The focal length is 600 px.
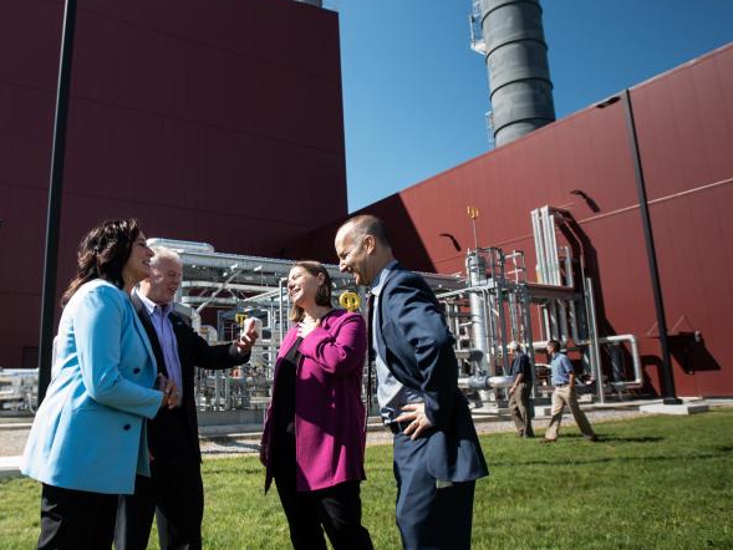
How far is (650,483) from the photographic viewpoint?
6.28 metres

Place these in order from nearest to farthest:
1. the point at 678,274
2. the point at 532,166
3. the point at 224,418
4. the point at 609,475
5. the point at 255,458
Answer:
the point at 609,475
the point at 255,458
the point at 224,418
the point at 678,274
the point at 532,166

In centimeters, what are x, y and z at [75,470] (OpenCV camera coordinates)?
(-107, 72, 208)

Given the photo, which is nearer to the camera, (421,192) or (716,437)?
(716,437)

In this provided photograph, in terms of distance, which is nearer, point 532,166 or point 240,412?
point 240,412

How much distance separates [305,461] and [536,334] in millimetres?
20626

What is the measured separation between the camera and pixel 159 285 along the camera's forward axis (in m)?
3.21

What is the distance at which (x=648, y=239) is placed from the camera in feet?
56.1

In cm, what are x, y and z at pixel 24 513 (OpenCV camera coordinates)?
(-305, 213, 502)

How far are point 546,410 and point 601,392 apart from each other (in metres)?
4.67

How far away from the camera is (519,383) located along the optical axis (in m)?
10.7

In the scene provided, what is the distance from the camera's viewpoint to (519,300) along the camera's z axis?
61.4ft

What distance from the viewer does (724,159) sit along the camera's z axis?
60.8 feet

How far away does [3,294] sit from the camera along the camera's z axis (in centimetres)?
2273

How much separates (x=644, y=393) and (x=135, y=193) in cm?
2198

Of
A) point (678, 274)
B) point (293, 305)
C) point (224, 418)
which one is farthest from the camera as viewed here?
point (678, 274)

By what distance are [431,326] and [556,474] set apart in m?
5.18

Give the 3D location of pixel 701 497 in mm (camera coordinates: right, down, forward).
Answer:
(2851, 1914, 5562)

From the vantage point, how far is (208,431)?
1251 centimetres

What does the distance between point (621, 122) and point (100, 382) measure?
21.4 m

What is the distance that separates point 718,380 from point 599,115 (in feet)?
29.9

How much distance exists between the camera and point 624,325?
20.5 m
